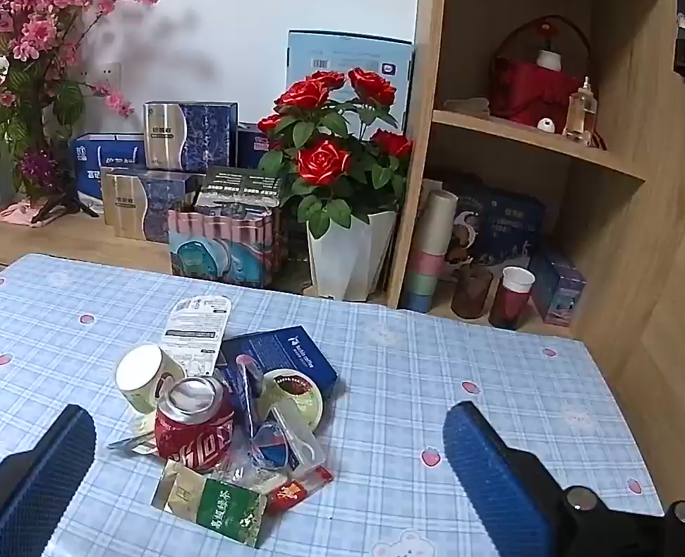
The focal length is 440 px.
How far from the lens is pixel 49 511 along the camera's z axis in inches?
2.77

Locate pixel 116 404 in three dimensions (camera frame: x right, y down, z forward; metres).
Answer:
(-0.281, 0.162, 0.480)

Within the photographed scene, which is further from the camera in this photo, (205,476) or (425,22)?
(425,22)

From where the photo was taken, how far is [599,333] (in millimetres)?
754

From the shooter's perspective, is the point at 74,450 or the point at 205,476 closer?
the point at 74,450

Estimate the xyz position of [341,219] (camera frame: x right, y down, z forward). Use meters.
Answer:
(-0.001, -0.089, 0.662)

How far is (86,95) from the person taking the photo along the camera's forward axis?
101.1 centimetres

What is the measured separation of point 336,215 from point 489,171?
505 mm

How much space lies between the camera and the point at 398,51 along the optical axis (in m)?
0.836

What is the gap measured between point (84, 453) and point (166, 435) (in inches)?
12.59

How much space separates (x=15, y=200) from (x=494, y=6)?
1457mm

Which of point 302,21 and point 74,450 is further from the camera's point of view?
point 302,21

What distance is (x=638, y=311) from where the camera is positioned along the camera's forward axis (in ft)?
2.351

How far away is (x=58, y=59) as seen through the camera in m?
0.842

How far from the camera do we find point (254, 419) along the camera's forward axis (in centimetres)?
40.4

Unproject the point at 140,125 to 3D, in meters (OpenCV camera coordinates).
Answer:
(-0.538, -0.427, 1.045)

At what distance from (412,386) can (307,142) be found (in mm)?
399

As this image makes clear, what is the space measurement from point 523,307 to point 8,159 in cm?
143.7

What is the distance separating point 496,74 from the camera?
80.4 centimetres

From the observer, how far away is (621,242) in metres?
0.698

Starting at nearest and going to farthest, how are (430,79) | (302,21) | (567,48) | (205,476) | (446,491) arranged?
(205,476)
(446,491)
(430,79)
(567,48)
(302,21)

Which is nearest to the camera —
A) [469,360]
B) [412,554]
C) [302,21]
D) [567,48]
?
[412,554]

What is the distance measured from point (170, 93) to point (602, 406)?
1186 mm
